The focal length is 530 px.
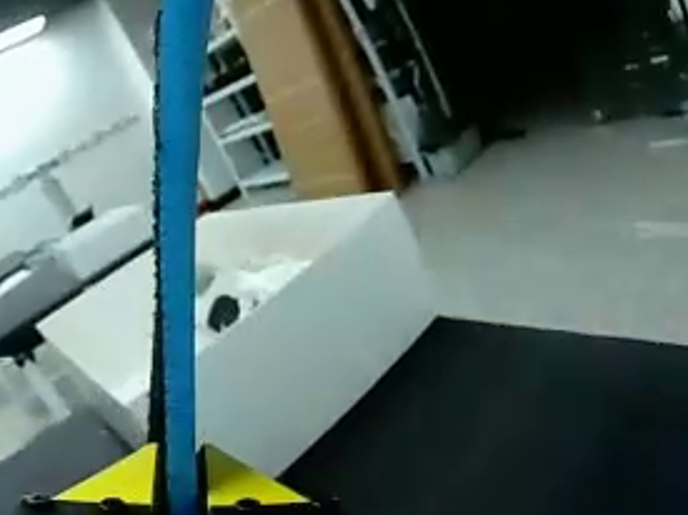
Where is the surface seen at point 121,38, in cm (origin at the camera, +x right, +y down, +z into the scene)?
(-204.5, -216.2, 450.0)

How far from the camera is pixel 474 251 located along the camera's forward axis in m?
2.415

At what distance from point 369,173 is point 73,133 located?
2723 millimetres

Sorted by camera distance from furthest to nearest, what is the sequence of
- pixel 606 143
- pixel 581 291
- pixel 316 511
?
pixel 606 143 > pixel 581 291 > pixel 316 511

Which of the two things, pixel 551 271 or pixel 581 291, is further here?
pixel 551 271

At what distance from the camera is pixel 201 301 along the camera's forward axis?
0.629 meters

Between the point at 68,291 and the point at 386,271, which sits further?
the point at 68,291

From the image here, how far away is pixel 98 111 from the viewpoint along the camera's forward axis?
437.1 cm

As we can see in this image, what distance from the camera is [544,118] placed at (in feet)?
11.749

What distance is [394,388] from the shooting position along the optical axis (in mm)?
472

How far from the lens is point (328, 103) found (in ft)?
10.696

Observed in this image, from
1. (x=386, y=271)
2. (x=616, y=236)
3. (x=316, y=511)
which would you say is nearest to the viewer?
(x=316, y=511)

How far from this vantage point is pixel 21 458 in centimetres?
57.6

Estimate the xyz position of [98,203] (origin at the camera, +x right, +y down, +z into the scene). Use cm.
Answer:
(-209.6, -47.8, 420.8)

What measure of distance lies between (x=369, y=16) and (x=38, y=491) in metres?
3.293

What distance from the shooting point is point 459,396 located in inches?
16.90

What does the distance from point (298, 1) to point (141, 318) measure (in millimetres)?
2882

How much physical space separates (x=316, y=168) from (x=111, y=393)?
3320mm

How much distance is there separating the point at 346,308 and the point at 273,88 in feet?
10.955

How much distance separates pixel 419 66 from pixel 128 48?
113.55 inches

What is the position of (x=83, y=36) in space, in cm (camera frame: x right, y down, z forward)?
(-235.4, -216.0, 429.0)

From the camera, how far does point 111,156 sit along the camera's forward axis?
429.8cm

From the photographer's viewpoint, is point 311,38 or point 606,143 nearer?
point 606,143
